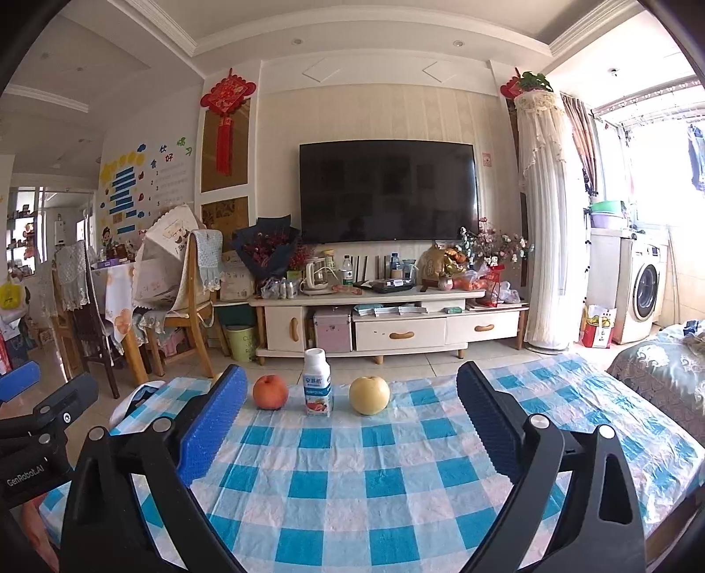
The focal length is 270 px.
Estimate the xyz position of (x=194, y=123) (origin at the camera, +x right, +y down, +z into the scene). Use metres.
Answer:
(-1.341, -1.407, 1.652)

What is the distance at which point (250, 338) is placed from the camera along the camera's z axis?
1.705 metres

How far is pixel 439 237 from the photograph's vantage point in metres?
1.759

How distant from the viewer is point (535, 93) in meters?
1.148

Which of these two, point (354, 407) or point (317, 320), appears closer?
point (354, 407)

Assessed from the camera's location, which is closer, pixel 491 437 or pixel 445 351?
pixel 491 437

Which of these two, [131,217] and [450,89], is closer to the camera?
[450,89]

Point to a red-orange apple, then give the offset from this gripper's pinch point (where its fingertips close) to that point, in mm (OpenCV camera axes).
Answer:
(270, 391), offset (-172, 166, 378)

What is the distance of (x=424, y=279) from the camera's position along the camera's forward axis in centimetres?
178.0

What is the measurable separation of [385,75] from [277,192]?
1.224 metres

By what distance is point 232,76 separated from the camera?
4.993 ft

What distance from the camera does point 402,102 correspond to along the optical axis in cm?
160.9

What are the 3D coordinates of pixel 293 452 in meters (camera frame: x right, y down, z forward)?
(-0.103, 0.271, 0.394)

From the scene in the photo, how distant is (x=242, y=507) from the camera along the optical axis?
10.33 inches

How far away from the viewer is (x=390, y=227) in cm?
175.0

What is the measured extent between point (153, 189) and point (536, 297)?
3113mm

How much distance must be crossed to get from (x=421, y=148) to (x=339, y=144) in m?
0.554

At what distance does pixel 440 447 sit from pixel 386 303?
1.299 m
